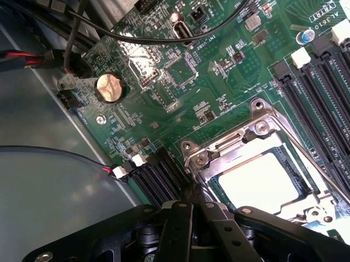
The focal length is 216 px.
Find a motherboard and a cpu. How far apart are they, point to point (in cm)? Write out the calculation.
Motherboard: pixel (164, 77), depth ≈ 14.8 cm
Cpu: pixel (261, 182), depth ≈ 14.6 cm
Offset in the image plane ≈ 9.8 cm
Depth offset = 14.8 - 14.6 = 0.2 cm
Total distance = √(offset in the image plane² + depth offset²) = √(9.8² + 0.2²) = 9.8 cm
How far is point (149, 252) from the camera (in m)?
0.102
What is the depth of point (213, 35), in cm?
13.2
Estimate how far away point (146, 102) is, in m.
0.157
